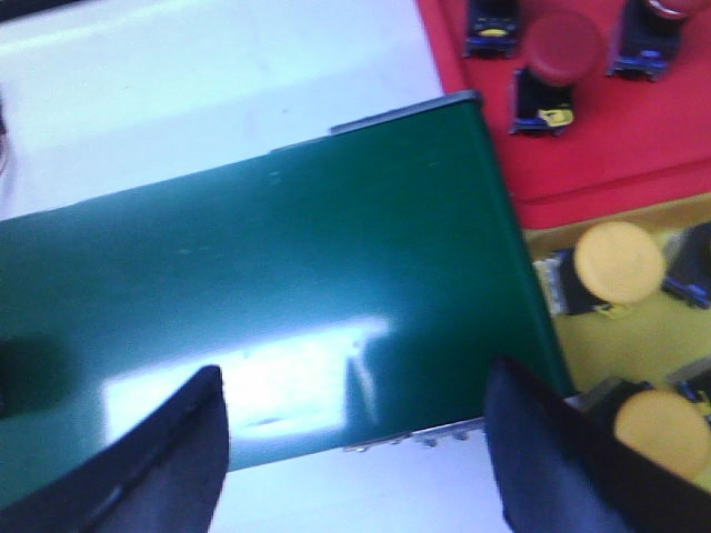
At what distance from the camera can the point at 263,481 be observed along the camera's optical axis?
321 millimetres

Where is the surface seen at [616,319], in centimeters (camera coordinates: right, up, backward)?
(14.9, -3.7, -31.2)

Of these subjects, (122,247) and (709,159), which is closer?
(122,247)

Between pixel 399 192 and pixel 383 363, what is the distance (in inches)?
3.29

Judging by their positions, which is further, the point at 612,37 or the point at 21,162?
the point at 21,162

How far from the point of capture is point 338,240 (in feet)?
0.885

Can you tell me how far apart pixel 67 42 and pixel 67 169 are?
0.092m

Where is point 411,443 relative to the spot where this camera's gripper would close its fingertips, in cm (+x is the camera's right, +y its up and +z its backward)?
(3.1, -7.7, -19.9)

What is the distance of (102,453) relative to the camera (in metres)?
0.080

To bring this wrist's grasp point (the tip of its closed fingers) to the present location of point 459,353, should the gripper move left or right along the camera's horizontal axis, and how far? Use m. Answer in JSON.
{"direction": "right", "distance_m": 0.047}

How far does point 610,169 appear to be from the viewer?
328 millimetres

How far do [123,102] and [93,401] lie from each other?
0.203 meters

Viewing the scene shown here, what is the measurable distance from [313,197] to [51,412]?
16.4 centimetres

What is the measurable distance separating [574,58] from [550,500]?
9.36 inches

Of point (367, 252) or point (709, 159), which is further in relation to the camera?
point (709, 159)

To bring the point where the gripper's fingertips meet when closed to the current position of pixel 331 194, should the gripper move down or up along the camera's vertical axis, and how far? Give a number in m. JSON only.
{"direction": "up", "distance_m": 0.061}

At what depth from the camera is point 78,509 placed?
66 mm

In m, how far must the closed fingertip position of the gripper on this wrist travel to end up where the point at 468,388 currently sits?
0.147

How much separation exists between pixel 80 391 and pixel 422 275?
0.175 metres

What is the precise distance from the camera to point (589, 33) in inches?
10.49

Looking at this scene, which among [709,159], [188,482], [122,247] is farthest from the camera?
[709,159]

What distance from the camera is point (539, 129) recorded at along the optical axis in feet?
1.060

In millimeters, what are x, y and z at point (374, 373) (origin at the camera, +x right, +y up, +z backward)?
(11, -56, -257)

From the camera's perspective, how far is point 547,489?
3.30 inches

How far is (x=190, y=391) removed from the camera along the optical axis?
9.8 cm

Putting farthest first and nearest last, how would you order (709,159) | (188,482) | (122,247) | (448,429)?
(709,159) > (122,247) > (448,429) > (188,482)

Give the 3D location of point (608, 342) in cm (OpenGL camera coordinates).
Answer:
(14.4, -5.0, -31.0)
